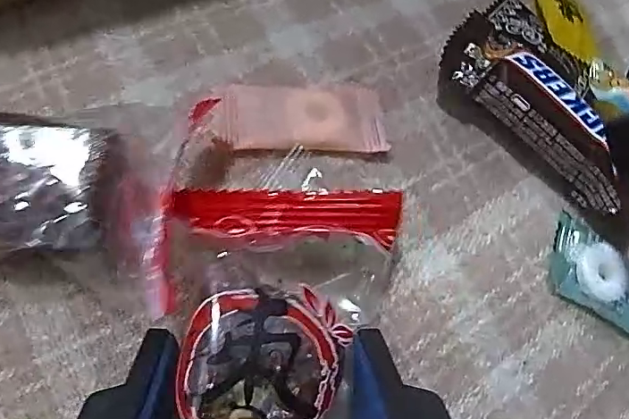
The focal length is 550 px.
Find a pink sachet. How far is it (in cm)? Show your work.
Pixel: (331, 119)
Endpoints: (218, 119), (381, 119)
Span in the image = 381 − 218 = 163 px
Actual span ≈ 4.7 cm
Distance = focal length × actual span / span in the image = 550 × 4.7 / 163 = 15.9 cm
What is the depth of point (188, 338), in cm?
10.6
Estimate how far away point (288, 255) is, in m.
0.13
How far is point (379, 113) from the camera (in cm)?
15.8
